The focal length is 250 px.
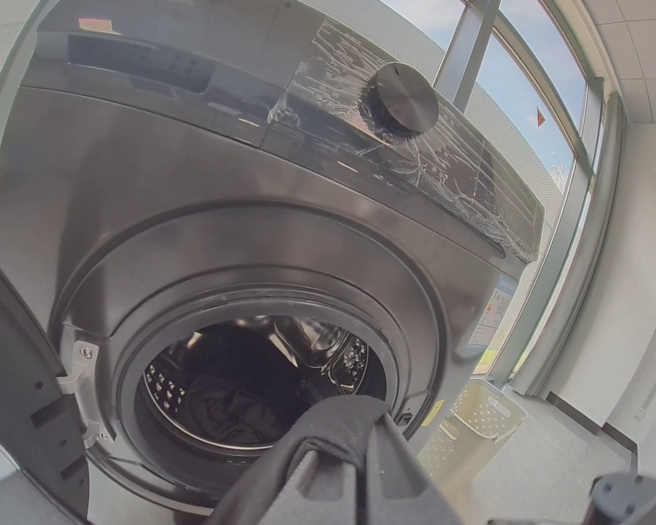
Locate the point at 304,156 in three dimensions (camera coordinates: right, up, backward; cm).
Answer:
(-1.7, 7.3, -16.3)

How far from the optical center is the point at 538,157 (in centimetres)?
113.6

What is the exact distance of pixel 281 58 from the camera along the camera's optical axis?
134 millimetres

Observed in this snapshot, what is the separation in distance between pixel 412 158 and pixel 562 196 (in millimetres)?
2129

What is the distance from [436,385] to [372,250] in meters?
0.235

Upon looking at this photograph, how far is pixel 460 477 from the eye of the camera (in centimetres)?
51.5

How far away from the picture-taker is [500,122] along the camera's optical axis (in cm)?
96.0

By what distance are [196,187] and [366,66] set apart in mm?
151

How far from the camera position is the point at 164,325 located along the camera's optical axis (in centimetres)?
17.0

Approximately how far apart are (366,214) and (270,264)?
0.085m

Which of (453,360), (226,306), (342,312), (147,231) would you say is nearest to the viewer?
(147,231)

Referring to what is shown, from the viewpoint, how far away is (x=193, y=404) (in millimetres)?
354

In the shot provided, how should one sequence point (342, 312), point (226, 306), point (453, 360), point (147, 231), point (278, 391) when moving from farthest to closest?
point (278, 391)
point (453, 360)
point (342, 312)
point (226, 306)
point (147, 231)

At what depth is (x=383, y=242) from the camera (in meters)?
0.207

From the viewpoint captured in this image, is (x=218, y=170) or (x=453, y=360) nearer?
(x=218, y=170)

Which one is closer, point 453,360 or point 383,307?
point 383,307

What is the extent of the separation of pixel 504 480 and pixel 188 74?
1.403 metres

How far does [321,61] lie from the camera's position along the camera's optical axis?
0.144m

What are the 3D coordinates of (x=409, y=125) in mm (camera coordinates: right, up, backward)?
(58, 102, -162)

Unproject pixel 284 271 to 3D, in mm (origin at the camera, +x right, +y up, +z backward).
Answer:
(-34, -7, -193)

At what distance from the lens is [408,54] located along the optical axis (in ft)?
2.536

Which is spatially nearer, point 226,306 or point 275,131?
point 275,131
